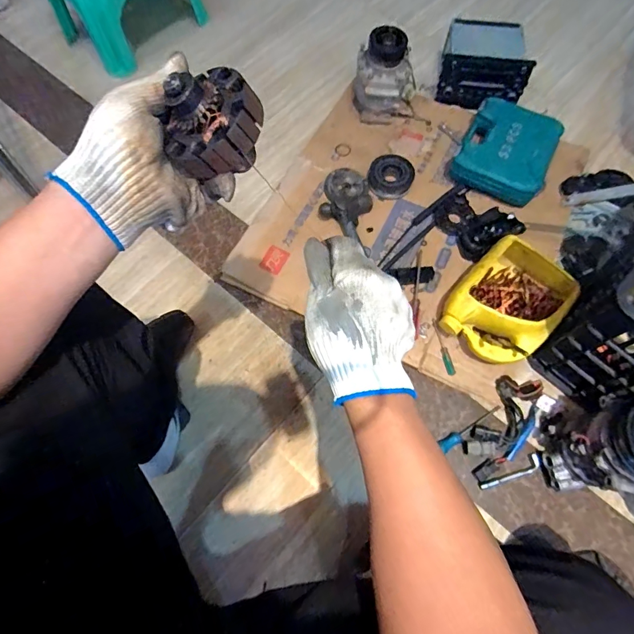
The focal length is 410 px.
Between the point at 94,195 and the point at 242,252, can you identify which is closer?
the point at 94,195

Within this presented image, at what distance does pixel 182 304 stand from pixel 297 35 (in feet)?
3.194

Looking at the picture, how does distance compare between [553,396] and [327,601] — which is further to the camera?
[553,396]

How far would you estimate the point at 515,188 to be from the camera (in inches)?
36.04

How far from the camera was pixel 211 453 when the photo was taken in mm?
764

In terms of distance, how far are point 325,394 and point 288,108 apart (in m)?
0.787

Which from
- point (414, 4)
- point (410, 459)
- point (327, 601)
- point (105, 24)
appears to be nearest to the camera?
point (410, 459)

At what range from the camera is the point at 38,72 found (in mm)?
1177

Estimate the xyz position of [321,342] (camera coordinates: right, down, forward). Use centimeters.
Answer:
(0.3, 2.0, 31.7)

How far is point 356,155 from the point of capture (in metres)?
1.046

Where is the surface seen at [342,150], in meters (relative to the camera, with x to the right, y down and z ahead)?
(0.066, -0.422, 1.048)

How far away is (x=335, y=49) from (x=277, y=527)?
4.222ft

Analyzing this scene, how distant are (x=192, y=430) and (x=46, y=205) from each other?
0.578 m

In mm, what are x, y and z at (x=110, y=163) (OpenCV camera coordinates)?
(-140, -104, 280)

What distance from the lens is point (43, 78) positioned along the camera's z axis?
118.7cm

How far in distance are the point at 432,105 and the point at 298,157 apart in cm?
40.6

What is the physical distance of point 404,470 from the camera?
0.277 meters

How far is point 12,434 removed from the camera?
0.342m

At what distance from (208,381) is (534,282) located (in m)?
0.690

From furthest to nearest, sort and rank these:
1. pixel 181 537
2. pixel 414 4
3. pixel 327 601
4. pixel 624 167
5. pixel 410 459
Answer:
pixel 414 4, pixel 624 167, pixel 181 537, pixel 327 601, pixel 410 459

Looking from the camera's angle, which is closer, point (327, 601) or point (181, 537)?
point (327, 601)

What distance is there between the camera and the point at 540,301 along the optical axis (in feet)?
2.724

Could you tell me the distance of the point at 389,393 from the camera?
0.303m
